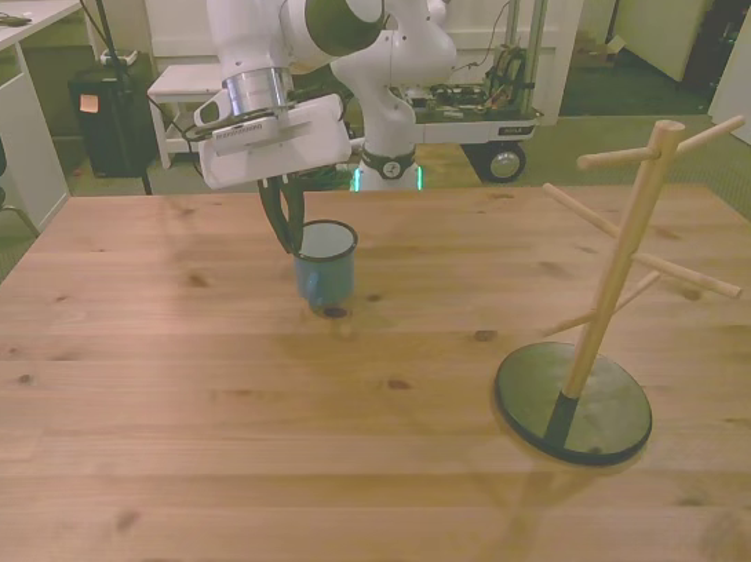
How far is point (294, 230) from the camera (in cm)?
68.4
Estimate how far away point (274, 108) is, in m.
0.657
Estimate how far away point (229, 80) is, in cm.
65.0
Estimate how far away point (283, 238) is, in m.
0.693
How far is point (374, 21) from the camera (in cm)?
62.8
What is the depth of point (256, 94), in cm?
63.9
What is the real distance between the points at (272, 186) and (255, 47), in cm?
16.8
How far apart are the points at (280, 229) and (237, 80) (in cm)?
19.0
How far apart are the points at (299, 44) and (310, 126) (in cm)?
10.9
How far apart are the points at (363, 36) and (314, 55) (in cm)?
7.2
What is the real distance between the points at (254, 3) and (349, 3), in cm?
11.3
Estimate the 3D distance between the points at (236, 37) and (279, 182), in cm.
17.9
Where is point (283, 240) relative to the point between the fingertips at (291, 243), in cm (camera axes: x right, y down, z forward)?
-1.0, -0.4, -0.8
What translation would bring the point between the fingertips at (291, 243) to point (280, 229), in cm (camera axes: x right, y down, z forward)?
-1.4, -1.8, -0.9
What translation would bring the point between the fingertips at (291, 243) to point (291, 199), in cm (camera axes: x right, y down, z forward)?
0.1, -5.6, -2.3
